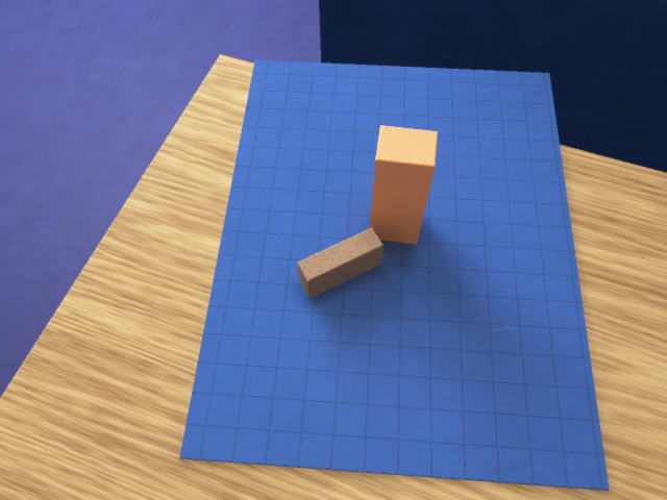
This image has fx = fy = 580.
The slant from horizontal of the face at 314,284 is 90°.
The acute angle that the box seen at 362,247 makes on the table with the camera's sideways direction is 28°.
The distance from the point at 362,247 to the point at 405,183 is 6.6 centimetres.
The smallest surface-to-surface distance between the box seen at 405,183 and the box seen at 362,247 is 0.8 centimetres.
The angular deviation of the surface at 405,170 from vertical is 0°.
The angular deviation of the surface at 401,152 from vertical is 90°.
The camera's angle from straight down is 29°.
